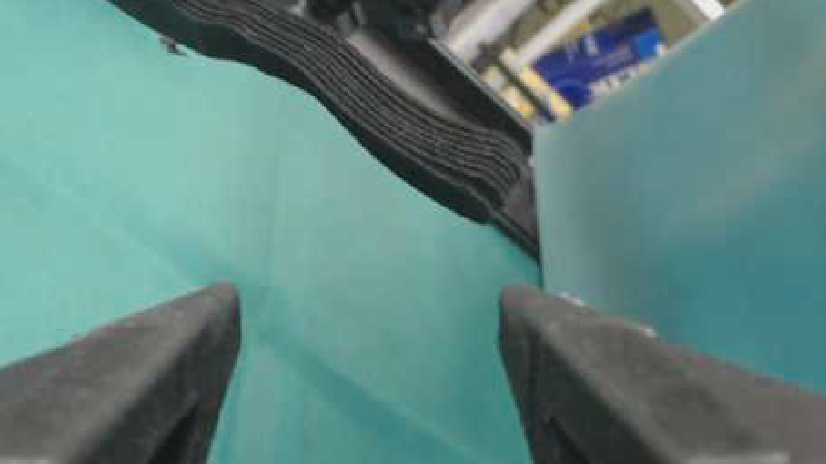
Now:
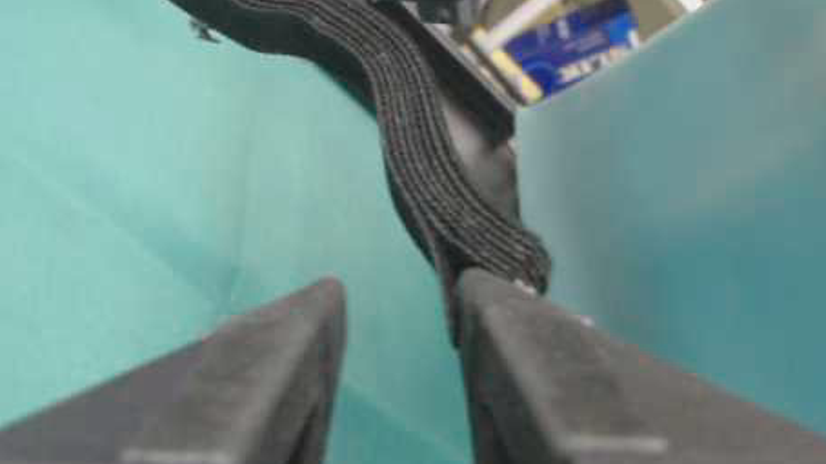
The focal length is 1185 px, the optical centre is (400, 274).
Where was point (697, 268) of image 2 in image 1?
[708, 276]
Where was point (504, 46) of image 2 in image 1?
[533, 64]
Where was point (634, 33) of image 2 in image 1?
[661, 47]
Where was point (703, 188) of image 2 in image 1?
[713, 199]
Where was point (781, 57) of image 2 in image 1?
[785, 70]
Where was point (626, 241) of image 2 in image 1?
[641, 252]
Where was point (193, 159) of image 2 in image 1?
[222, 188]
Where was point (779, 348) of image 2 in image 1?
[786, 350]
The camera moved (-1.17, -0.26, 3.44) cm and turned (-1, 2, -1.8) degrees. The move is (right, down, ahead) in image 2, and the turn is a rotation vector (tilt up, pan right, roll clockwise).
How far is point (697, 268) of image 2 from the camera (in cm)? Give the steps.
In image 1: (708, 276)
Lens distortion: small
With the camera's turn undone = (708, 276) rotated by (1, -2, 1.8) degrees = (664, 264)
Parallax in x = 664 - 697 = -33 px
Pixels from centre = 664 - 400 = 264 px
Depth = (focal length * move right - pixels from centre * move ahead) / parallax = (1185 * (-1.17) - 264 * 3.44) / (-33) = (-1386.45 - 908.16) / (-33) = -2294.61 / (-33) = 69.5 cm
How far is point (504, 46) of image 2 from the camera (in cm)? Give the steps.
In image 1: (533, 64)
Lens distortion: small
With the camera's turn undone = (533, 64) rotated by (1, -2, 1.8) degrees = (498, 47)
Parallax in x = 498 - 504 = -6 px, too small to triangulate
Depth ~ 267.3 cm
